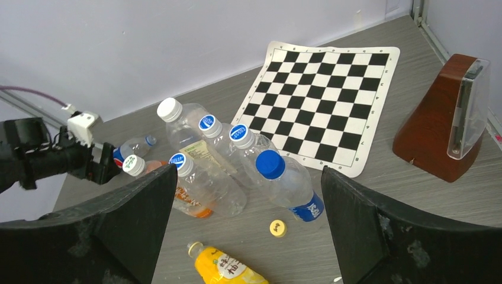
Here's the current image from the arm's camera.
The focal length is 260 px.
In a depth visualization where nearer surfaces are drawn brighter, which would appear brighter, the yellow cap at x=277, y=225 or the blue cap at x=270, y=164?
the blue cap
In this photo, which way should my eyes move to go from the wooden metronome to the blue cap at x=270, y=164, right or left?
left
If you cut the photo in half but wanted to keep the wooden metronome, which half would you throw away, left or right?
left
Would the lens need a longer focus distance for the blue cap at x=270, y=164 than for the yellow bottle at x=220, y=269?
no
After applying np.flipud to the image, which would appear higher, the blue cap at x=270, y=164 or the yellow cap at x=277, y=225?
the yellow cap
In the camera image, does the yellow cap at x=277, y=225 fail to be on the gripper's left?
yes
